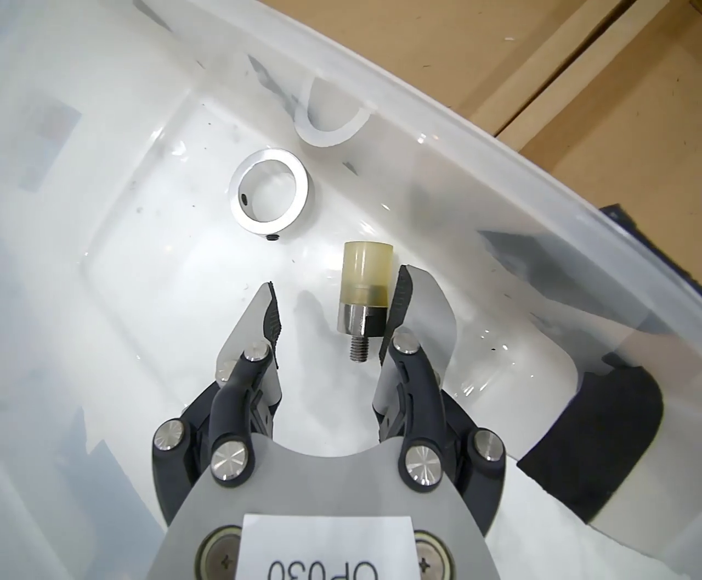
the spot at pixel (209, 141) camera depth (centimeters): 18
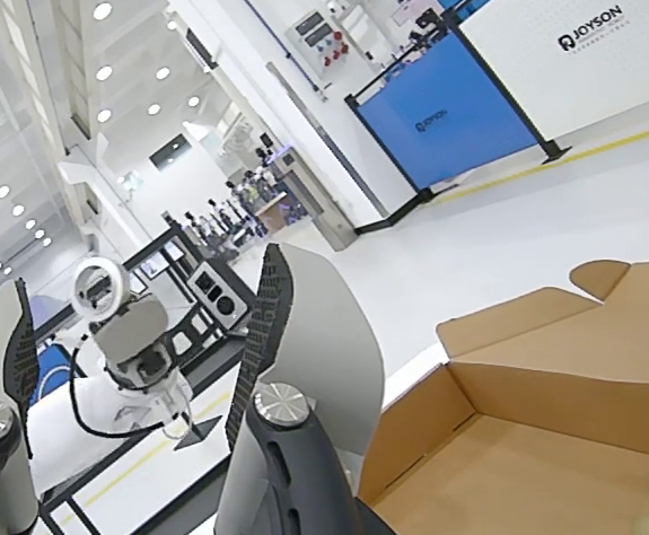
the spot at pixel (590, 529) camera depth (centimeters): 44
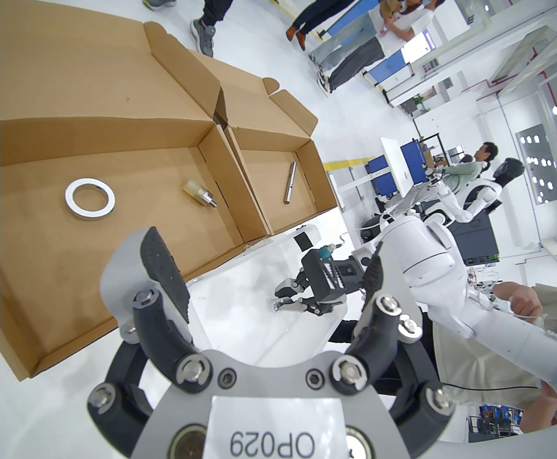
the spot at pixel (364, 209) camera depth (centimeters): 263
